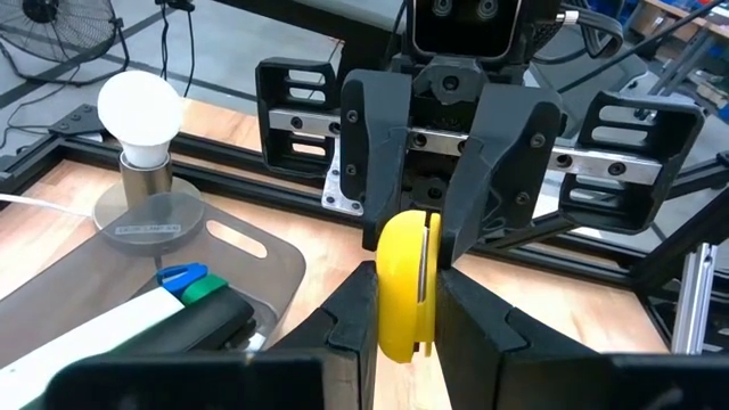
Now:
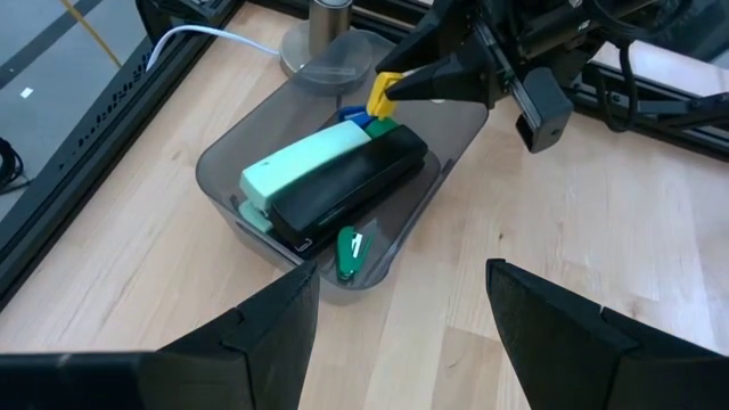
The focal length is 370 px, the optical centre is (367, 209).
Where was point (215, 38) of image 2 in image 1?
[10, 202]
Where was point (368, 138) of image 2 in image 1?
[181, 306]
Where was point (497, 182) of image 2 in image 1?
hidden
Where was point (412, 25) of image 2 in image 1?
[254, 173]
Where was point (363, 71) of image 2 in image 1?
[192, 225]
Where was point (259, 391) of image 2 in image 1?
on the gripper
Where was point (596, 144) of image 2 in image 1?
hidden
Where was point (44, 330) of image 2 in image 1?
out of view
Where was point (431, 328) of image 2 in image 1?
out of view
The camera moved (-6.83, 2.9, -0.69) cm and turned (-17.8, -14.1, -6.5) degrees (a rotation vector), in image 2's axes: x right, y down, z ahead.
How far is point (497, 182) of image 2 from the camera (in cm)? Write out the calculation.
Same point in image 1: hidden, so can't triangulate
Depth: about 35.6 cm
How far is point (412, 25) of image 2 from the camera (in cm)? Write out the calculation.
Same point in image 1: (254, 173)
Lens distortion: small
With the camera's turn undone = (254, 173) rotated by (17.8, 14.1, 6.5) degrees = (355, 45)
Shift in x = 355 - 412 = -57 px
Pixels from centre = 355 - 367 = -12 px
Depth = (focal length * move right - pixels from centre * move ahead) / shift = (370 * (-6.83) - (-12) * (-0.69)) / (-57) = (-2527.1 - 8.28) / (-57) = -2535.38 / (-57) = 44.5 cm
